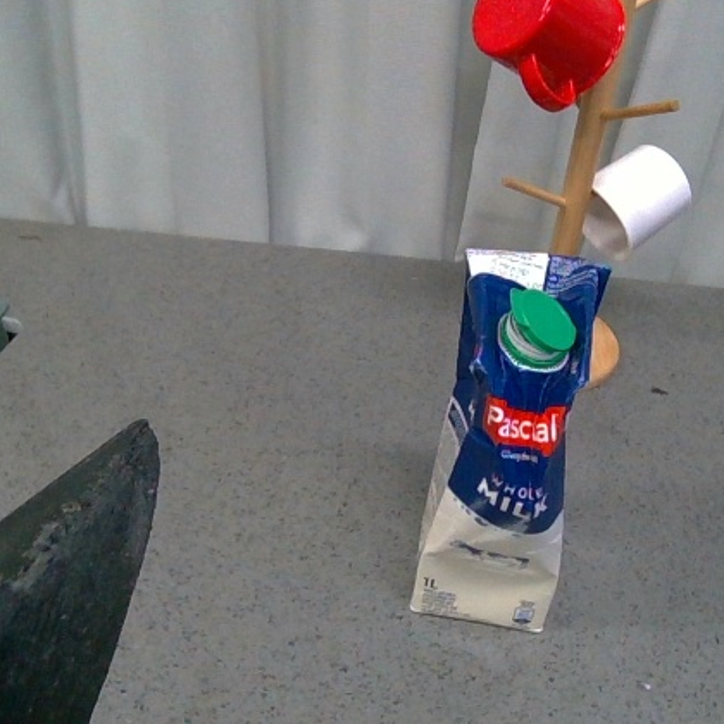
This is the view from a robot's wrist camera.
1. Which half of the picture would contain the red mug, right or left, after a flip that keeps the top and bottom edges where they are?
left
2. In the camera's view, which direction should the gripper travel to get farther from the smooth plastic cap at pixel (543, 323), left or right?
left
